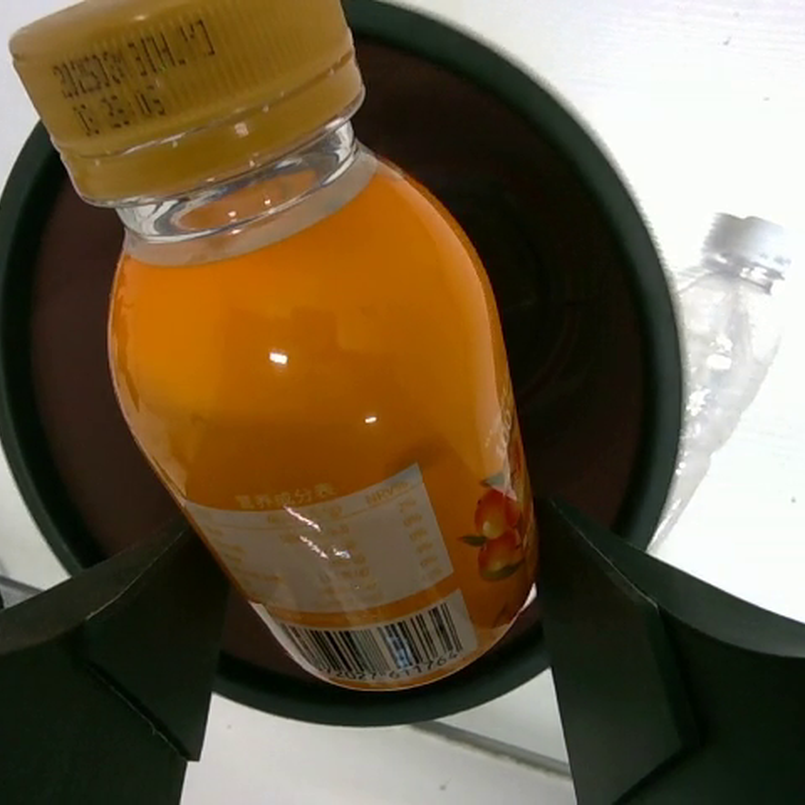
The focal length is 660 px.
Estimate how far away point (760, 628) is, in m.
0.072
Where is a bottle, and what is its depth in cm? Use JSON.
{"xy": [309, 368], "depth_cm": 8.5}
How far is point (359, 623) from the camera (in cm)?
10.8
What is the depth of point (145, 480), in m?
0.225
